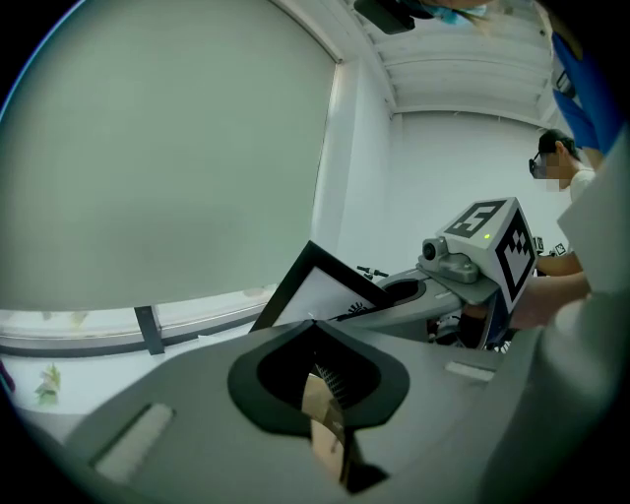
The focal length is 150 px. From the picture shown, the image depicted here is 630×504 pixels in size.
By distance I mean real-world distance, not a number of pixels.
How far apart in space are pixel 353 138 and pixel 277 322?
3.979ft

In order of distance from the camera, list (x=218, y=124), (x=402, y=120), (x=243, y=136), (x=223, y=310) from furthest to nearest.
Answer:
(x=402, y=120) → (x=223, y=310) → (x=243, y=136) → (x=218, y=124)

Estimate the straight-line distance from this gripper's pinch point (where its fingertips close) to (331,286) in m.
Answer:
0.024

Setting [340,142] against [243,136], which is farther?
[340,142]

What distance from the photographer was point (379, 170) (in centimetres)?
141.2

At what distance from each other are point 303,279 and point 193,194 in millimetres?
650

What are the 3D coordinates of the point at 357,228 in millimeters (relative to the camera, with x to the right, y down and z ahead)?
(352, -163, 1209)

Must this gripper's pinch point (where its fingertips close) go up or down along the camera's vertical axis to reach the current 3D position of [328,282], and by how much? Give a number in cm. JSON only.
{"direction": "up", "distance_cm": 2.5}

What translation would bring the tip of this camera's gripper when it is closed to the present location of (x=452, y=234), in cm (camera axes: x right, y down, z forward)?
(12.8, -6.7, 0.7)

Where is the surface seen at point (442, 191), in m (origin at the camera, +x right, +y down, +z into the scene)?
(1.574, -0.707, 1.447)

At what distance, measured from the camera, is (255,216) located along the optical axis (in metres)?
0.732

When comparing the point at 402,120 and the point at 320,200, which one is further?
the point at 402,120

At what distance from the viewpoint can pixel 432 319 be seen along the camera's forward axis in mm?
86

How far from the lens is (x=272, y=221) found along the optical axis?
2.692 feet

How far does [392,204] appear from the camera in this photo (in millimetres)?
1790

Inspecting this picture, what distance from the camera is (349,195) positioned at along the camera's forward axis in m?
1.008

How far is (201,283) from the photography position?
57.0 centimetres

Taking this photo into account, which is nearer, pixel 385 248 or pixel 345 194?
pixel 345 194

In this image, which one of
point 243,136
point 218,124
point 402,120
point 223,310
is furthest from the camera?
point 402,120

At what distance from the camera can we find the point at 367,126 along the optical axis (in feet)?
3.479

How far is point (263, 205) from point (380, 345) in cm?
80.7

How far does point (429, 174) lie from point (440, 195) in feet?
0.985

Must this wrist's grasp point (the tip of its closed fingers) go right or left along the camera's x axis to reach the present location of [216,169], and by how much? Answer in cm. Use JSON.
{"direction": "left", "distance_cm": 43.6}

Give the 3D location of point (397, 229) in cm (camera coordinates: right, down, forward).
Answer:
(106.1, -24.1, 178.5)

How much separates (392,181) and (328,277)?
2130mm

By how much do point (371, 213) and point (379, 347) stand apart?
1.489 m

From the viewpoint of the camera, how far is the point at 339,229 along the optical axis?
100.4cm
